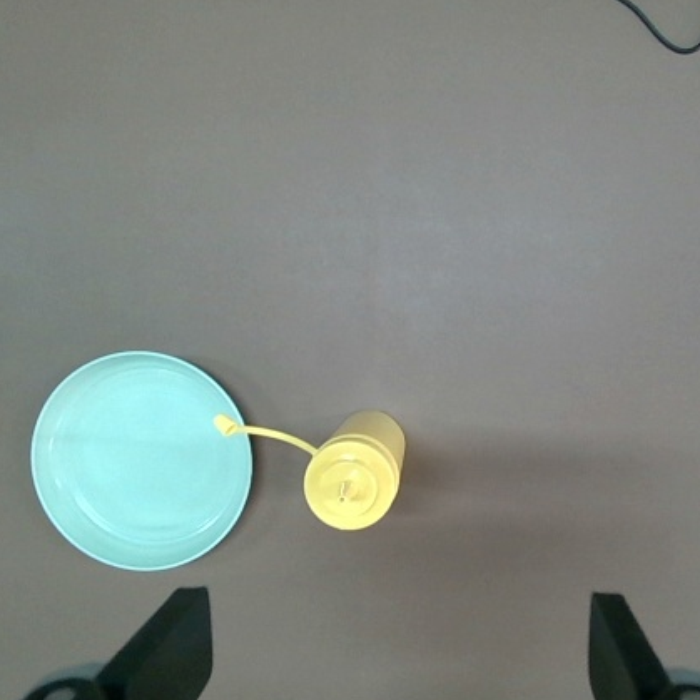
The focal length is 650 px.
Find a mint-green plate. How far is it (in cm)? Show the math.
Location: (137, 478)
Edges: (32, 461), (251, 461)
Size in pixels = 251 - 32 = 219 px
Actual size: about 19.6 cm
Distance from the camera = focal length * actual size / size in pixels = 650 * 19.6 / 219 = 58.2 cm
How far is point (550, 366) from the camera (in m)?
0.59
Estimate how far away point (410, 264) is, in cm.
58.7
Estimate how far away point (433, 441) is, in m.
0.60
